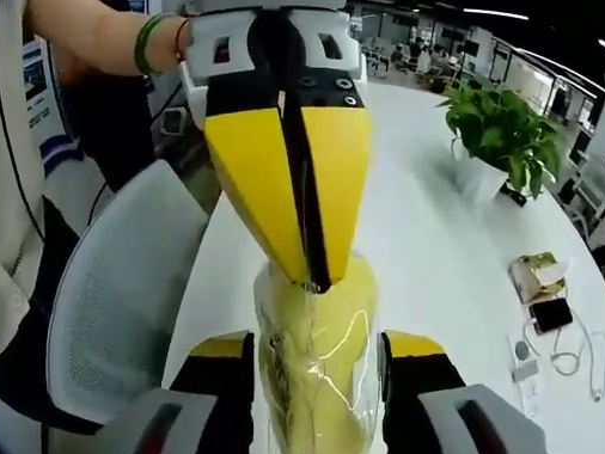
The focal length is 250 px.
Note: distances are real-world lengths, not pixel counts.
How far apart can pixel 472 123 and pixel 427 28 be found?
19.013ft

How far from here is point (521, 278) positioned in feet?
1.218

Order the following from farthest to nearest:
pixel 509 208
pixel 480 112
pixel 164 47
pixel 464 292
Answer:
pixel 509 208 → pixel 480 112 → pixel 464 292 → pixel 164 47

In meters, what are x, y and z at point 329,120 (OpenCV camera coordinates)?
(0.007, -0.030, 0.067)

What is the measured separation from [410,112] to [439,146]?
0.356m

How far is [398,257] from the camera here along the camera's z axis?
0.453 m

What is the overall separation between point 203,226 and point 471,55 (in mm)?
6112

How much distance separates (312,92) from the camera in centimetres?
7.2

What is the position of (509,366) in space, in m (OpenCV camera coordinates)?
(0.355, 0.246, 0.274)

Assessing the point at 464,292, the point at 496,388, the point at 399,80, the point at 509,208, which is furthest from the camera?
the point at 399,80

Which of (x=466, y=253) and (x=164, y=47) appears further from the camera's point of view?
(x=466, y=253)

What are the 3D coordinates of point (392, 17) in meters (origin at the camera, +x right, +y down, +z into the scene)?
(1.918, -4.647, 3.860)

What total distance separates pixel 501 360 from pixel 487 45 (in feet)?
20.776

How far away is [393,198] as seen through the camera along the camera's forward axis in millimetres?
576

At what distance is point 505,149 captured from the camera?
424 millimetres

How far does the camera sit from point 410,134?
2.832 feet

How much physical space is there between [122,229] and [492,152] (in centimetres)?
76.4

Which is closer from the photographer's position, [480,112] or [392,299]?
[392,299]

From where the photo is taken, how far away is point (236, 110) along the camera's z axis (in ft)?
0.212

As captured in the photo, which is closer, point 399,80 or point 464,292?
point 464,292

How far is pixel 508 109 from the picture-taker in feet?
1.267

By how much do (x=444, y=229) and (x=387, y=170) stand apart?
0.800 feet

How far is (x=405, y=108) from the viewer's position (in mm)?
1108
